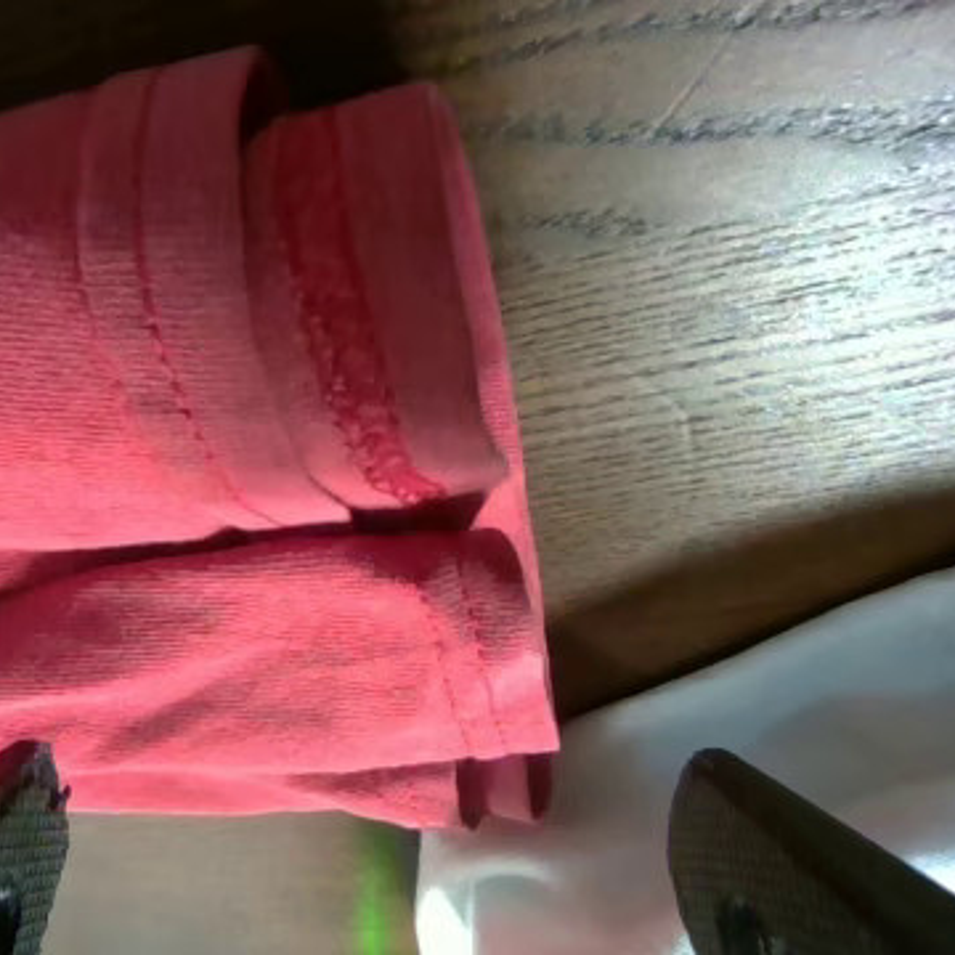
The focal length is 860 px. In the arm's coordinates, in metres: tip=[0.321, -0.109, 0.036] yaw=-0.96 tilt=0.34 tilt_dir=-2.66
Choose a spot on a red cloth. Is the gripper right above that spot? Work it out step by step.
Red cloth: pixel (22, 452)
Spot straight below the gripper: (374, 613)
Offset right in the picture ≈ -0.037 m
Offset up in the picture ≈ 0.031 m
Picture right, in the arm's axes = (cos(yaw), sin(yaw)) = (cos(-0.96), sin(-0.96)) = (0.574, -0.819)
Picture up, in the arm's axes = (-sin(yaw), cos(yaw)) = (0.819, 0.574)
Move = offset right * picture right + offset up * picture up = -0.037 * (0.574, -0.819) + 0.031 * (0.819, 0.574) = (0.004, 0.048) m
Goal = tip + move = (0.321, -0.109) + (0.004, 0.048) = (0.325, -0.061) m
Distance to move = sqrt(0.004^2 + 0.048^2) = 0.048 m
Lined up (within 0.02 m)? 0.048 >= 0.02, so no
